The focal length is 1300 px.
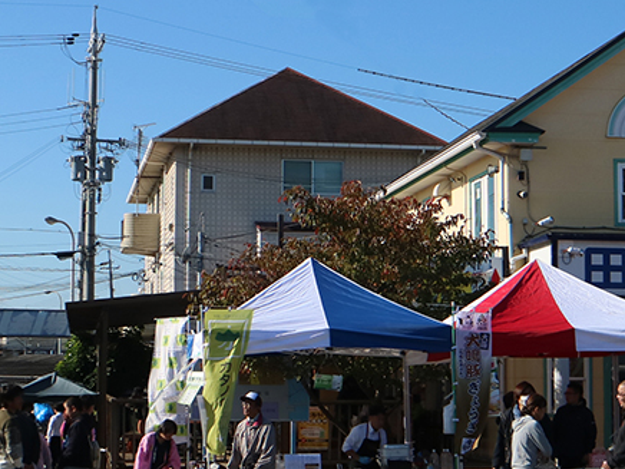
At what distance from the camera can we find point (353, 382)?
2106 centimetres

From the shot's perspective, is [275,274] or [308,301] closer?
[308,301]

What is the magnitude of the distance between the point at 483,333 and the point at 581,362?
8.58 m

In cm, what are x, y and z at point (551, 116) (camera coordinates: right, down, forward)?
(393, -193, 2147)

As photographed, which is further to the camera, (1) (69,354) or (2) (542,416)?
(1) (69,354)

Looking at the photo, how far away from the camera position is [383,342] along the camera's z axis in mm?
12659

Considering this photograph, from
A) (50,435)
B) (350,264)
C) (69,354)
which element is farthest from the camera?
(69,354)

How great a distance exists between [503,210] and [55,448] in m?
9.43

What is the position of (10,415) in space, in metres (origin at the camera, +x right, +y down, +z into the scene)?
(-2.92, 1.75, 12.57)

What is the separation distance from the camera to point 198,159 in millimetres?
37276

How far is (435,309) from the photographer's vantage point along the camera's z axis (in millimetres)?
17989

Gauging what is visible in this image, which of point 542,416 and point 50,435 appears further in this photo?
point 50,435

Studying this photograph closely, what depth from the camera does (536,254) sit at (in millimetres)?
20412

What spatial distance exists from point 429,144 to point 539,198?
1767cm

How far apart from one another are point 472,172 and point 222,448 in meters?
12.6

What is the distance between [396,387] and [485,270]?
3.22 m

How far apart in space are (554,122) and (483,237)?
2.56 metres

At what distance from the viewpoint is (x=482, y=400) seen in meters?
12.9

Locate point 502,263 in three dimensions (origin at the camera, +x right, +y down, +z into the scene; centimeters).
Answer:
(308, 46, 2114)

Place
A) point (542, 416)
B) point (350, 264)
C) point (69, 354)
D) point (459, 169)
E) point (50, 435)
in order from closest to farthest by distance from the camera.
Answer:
point (542, 416), point (50, 435), point (350, 264), point (459, 169), point (69, 354)

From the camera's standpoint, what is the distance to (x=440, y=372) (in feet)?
59.6

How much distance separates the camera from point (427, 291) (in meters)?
18.0

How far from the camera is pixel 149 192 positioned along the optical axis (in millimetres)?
45817
